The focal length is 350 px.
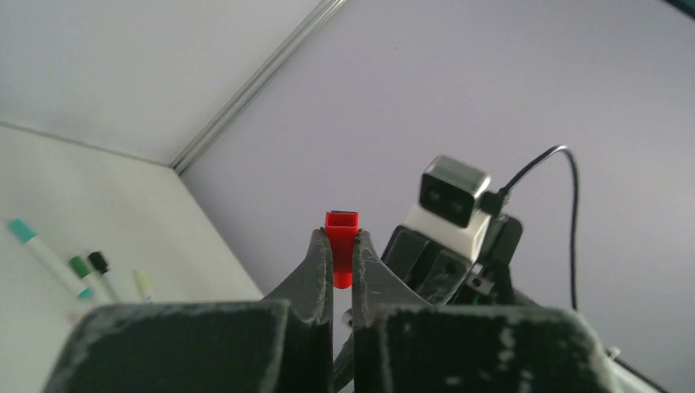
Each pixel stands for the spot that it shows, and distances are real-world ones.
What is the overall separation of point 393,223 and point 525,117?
1.069 ft

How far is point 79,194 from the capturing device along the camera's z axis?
52.8 cm

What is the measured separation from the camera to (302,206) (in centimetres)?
78.0

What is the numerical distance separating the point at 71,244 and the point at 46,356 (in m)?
0.163

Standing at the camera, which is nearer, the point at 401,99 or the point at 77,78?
the point at 77,78

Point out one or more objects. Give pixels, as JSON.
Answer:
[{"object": "small red pen cap", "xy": [342, 246]}]

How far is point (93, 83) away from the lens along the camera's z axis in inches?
23.01

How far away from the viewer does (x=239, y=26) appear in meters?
0.703

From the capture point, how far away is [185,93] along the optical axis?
729mm

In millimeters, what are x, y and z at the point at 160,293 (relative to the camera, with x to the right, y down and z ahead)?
(-275, 139, 509)

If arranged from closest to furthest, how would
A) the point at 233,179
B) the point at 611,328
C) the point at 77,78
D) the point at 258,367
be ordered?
the point at 258,367 → the point at 77,78 → the point at 611,328 → the point at 233,179

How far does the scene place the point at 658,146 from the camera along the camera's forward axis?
601mm

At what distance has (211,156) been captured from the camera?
855 mm

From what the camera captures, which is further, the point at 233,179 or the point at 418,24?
the point at 233,179

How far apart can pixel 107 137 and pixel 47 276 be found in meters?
0.368

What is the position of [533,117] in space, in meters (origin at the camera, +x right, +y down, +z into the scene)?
(0.352, -0.153, 0.667)

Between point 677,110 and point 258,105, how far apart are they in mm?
818

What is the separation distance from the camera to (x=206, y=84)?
0.751m
